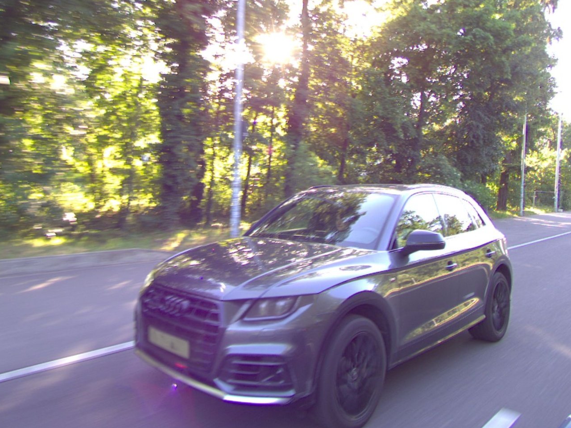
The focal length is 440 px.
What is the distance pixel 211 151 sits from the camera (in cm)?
1976

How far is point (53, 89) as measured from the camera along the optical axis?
31.3 feet

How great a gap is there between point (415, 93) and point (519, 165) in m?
16.3

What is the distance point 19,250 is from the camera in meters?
8.57

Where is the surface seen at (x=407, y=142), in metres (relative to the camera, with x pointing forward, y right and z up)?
(26.54, 6.92, 4.00)

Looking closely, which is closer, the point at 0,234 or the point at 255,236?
the point at 255,236

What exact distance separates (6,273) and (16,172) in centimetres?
252

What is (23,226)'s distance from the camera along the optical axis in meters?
9.38

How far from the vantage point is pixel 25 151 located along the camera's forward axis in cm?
931

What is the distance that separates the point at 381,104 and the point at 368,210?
17303 millimetres

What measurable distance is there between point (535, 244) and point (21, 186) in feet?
48.8

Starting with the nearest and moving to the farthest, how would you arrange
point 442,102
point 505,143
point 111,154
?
point 111,154 → point 442,102 → point 505,143

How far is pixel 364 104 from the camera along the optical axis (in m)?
24.2

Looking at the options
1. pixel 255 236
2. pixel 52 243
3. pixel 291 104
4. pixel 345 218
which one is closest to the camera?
pixel 255 236

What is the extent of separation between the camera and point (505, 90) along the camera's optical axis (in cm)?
2842

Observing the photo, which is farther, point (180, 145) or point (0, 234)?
point (180, 145)

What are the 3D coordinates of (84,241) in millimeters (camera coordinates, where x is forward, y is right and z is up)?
(11372, -5412, -729)

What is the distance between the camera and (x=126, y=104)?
1677 cm

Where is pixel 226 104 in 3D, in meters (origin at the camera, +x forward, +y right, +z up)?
(13.95, -1.90, 3.36)

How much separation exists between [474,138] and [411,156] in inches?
213

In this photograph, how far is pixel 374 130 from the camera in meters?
22.4

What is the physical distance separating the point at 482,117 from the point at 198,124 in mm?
19469

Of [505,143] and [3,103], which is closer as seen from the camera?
[3,103]
